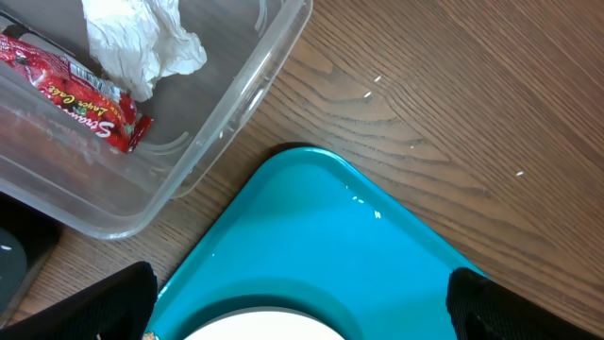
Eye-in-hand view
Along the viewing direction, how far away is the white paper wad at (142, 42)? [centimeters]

Roughly 17.7 cm.

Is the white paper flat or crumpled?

crumpled

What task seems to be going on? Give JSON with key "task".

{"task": "sorting trash into a container"}

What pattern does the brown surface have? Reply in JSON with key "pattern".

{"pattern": "wood grain"}

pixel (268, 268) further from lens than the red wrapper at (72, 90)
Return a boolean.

True

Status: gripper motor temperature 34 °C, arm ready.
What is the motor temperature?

34 °C

